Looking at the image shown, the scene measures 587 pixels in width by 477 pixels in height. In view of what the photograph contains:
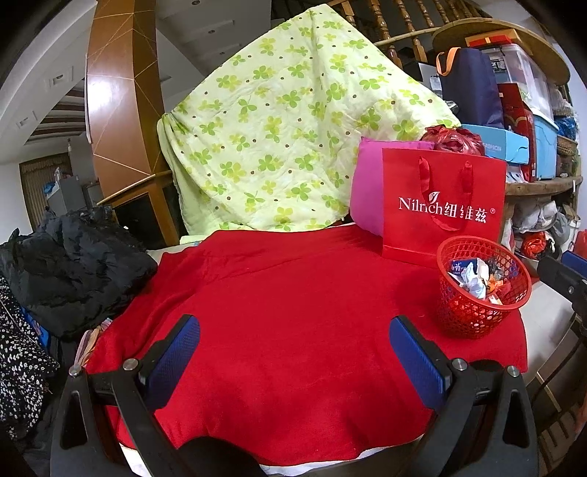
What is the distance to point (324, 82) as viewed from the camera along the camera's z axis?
0.858 m

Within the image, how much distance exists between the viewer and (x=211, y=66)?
8.848 feet

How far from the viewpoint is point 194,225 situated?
119.8cm

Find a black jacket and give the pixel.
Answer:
(70,264)

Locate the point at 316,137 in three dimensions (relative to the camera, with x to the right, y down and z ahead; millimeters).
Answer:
(125, -605, 1080)

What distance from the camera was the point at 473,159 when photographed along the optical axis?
373 millimetres

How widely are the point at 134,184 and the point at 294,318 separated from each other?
1.012m

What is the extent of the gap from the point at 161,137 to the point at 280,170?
72.0 centimetres

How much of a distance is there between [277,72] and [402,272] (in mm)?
1171

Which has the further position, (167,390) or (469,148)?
(469,148)

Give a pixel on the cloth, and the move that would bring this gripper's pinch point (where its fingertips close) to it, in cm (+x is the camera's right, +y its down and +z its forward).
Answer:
(286,305), offset (-1.6, 10.2, 43.9)

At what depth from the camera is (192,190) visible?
1125 mm

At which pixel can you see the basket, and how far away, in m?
(462, 316), 0.321 m

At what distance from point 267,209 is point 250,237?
0.236 metres

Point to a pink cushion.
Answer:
[367, 191]

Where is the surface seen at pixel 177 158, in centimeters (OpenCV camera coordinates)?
(-62.5, -50.4, 102.0)

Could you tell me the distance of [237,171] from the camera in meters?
1.102

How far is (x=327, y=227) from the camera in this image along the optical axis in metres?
1.086

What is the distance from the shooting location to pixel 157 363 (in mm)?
68

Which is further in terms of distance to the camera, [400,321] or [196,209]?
[196,209]

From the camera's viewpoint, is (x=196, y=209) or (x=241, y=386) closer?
(x=241, y=386)
